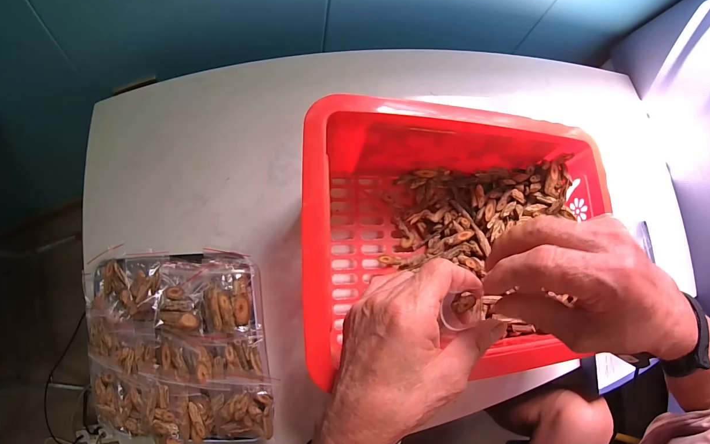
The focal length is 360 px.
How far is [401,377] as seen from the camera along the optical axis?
175mm

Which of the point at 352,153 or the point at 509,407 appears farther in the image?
the point at 509,407

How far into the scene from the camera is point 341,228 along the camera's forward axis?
0.385 meters

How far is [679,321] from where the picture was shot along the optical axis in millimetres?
146

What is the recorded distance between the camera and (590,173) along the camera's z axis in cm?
30.3

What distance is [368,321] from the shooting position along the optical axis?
0.197m

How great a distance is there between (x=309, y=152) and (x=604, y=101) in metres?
0.562

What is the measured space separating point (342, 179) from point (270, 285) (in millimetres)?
140

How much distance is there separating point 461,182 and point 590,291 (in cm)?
25.6

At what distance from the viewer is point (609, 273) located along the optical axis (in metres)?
0.134

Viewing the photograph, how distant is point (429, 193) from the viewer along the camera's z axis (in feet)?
1.248

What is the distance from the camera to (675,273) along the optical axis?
449mm

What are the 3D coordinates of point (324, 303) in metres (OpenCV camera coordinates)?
(-0.021, 0.055, 0.236)

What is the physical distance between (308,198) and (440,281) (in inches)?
4.42

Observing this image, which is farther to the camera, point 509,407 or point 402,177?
point 509,407

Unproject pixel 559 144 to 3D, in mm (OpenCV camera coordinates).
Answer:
(206, -83, 314)

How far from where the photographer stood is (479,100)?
45.7 cm

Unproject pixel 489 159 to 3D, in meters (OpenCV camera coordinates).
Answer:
(0.136, -0.065, 0.341)

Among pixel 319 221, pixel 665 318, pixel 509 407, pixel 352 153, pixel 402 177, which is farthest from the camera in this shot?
pixel 509 407

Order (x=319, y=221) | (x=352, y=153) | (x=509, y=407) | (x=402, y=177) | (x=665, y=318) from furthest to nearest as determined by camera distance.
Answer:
(x=509, y=407) → (x=402, y=177) → (x=352, y=153) → (x=319, y=221) → (x=665, y=318)

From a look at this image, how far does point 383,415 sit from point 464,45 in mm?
601

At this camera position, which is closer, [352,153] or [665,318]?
[665,318]

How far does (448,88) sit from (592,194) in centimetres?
23.9
